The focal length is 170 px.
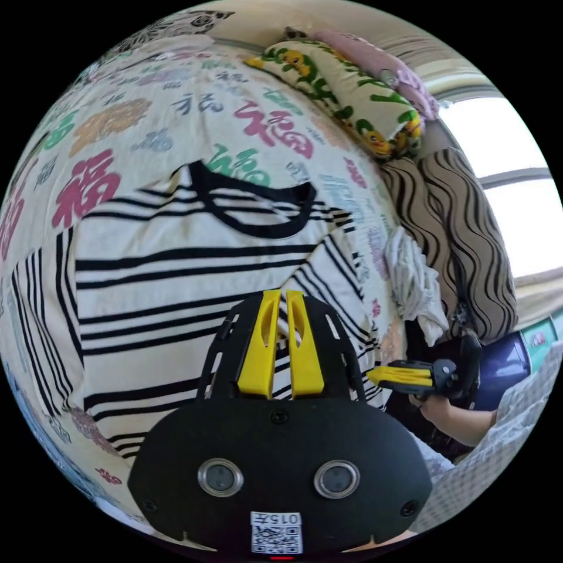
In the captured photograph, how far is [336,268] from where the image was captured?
1.163 ft

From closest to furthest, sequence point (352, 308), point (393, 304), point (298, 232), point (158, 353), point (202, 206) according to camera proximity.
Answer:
point (158, 353) → point (202, 206) → point (298, 232) → point (352, 308) → point (393, 304)

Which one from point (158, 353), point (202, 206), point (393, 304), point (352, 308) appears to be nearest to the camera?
point (158, 353)

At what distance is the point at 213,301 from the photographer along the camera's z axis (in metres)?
0.217

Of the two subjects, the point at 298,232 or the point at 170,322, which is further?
the point at 298,232

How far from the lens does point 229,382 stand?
62 mm

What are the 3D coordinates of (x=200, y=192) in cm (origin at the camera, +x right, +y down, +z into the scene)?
(-12.3, -14.0, 20.1)

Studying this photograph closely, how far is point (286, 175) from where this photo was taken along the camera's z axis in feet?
1.020

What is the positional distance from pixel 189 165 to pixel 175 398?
338 mm

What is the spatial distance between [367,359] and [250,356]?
43.2 centimetres

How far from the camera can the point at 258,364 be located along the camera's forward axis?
7.0cm

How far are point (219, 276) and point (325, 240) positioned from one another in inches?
8.72

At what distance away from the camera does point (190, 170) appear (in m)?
0.184

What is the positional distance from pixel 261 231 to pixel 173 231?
13.4 centimetres

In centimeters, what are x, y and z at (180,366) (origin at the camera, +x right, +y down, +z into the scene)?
(-13.8, 10.6, 18.2)

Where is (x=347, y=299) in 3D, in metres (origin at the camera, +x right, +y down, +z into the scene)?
(0.152, 0.027, 0.373)

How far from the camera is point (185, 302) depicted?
0.642ft

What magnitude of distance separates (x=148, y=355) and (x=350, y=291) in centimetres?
41.6

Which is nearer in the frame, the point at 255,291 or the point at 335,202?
the point at 255,291

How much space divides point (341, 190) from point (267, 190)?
282 millimetres

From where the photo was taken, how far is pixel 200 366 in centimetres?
19.7

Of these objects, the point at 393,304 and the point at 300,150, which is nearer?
the point at 300,150

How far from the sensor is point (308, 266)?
299 millimetres
